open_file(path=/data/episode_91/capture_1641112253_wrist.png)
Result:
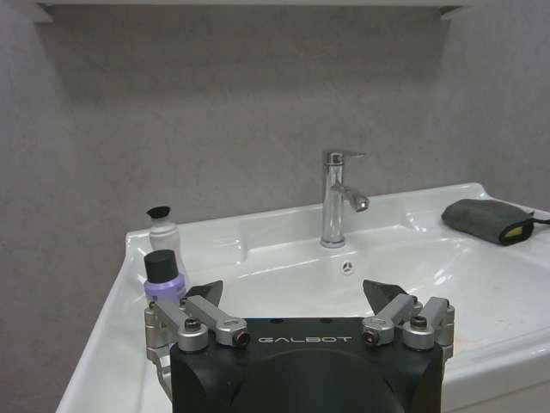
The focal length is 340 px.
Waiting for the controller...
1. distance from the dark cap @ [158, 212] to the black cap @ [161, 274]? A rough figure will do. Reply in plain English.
The 3D distance between the dark cap @ [158, 212] and the black cap @ [161, 274] comes to 128 millimeters.
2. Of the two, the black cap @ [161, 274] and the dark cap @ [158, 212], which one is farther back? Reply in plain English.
Between the dark cap @ [158, 212] and the black cap @ [161, 274], the one that lies farther from the camera is the dark cap.
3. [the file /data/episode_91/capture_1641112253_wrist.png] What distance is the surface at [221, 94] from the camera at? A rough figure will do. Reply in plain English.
The z-distance from the camera to the surface at [221, 94] is 616 millimeters.
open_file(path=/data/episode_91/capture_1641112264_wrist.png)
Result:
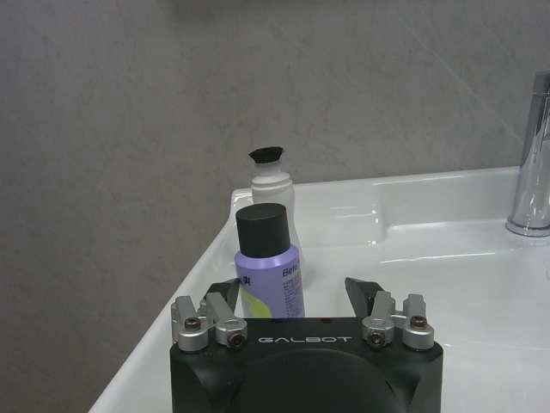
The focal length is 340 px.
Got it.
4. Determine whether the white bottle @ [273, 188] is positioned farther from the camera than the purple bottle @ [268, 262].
Yes
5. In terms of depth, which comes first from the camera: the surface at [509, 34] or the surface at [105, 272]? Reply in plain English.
In the depth comparison of the surface at [509, 34] and the surface at [105, 272], the closer one is the surface at [509, 34].
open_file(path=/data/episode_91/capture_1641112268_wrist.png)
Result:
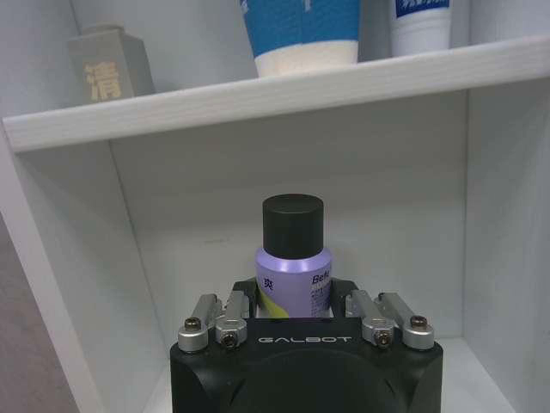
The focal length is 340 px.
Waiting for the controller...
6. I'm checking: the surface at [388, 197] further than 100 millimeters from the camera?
Yes
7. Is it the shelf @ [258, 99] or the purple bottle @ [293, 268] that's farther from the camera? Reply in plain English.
Ranking the shelf @ [258, 99] and the purple bottle @ [293, 268] by depth, the farther comes out as the purple bottle.
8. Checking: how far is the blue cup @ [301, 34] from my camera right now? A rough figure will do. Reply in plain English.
From the viewpoint of this photo, the blue cup @ [301, 34] is 154 millimeters away.
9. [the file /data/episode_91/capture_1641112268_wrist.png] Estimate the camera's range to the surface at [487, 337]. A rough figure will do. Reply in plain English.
Measured from the camera, the surface at [487, 337] is 247 millimeters away.
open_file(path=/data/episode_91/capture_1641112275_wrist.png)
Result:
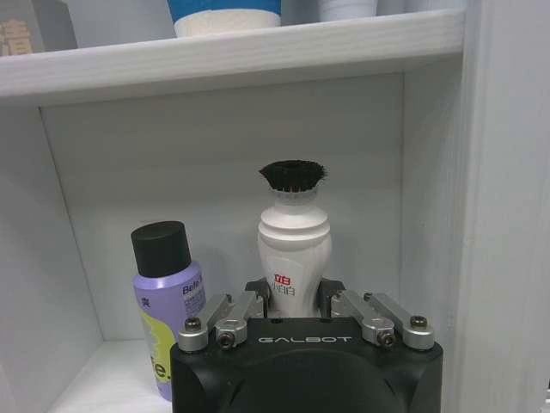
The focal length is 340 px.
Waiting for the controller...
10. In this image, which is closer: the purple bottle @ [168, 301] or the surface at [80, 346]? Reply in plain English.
Of the purple bottle @ [168, 301] and the surface at [80, 346], the one in front from the camera's view is the purple bottle @ [168, 301].
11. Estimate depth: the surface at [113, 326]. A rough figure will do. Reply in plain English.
The distance between the lens and the surface at [113, 326] is 282 millimeters.
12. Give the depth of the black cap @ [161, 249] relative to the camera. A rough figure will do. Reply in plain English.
Measured from the camera, the black cap @ [161, 249] is 204 millimeters away.
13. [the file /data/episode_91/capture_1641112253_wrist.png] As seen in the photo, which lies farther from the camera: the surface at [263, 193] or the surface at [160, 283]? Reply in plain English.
Of the surface at [263, 193] and the surface at [160, 283], the more remote from the camera is the surface at [263, 193].
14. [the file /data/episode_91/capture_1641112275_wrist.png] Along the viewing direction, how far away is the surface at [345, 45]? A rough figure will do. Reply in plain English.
The surface at [345, 45] is at a depth of 146 millimeters.
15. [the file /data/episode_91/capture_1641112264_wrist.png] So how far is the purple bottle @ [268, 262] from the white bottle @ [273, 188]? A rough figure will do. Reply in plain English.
Between the purple bottle @ [268, 262] and the white bottle @ [273, 188], the distance is 126 millimeters.
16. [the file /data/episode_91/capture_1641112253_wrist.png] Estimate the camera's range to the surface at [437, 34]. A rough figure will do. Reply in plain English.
The surface at [437, 34] sits 698 millimeters from the camera.
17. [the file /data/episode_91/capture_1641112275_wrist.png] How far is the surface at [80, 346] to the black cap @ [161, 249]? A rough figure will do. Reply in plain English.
The direct distance between the surface at [80, 346] and the black cap @ [161, 249] works out to 128 millimeters.
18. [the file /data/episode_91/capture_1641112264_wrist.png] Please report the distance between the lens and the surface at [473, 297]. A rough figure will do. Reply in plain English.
The z-distance from the camera to the surface at [473, 297] is 362 millimeters.
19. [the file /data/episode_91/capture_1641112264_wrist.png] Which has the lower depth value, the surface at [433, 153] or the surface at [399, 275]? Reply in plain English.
In the depth comparison of the surface at [433, 153] and the surface at [399, 275], the closer one is the surface at [399, 275].
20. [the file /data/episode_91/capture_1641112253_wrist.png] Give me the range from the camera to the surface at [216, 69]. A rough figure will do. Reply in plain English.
The camera sees the surface at [216, 69] at a depth of 603 millimeters.
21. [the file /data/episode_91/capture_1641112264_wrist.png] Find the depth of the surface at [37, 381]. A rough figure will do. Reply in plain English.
As far as I can tell, the surface at [37, 381] is 710 millimeters from the camera.
